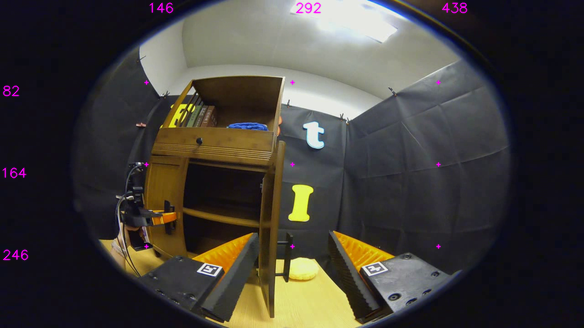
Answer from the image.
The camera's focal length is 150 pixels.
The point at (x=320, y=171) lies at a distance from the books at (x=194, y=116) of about 1030 mm.
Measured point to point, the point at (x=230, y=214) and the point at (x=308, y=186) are 673 mm apart.
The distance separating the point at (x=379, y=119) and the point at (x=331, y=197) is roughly 796 mm.
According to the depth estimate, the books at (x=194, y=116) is 728 mm from the camera.
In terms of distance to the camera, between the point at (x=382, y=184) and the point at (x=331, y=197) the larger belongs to the point at (x=331, y=197).
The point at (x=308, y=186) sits 1117 mm from the camera.
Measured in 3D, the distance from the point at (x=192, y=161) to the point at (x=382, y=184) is 1014 mm.
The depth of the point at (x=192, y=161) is 468 mm.
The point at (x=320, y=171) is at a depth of 1158 mm.
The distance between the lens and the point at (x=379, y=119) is 912 mm.
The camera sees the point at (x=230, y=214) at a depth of 581 mm.
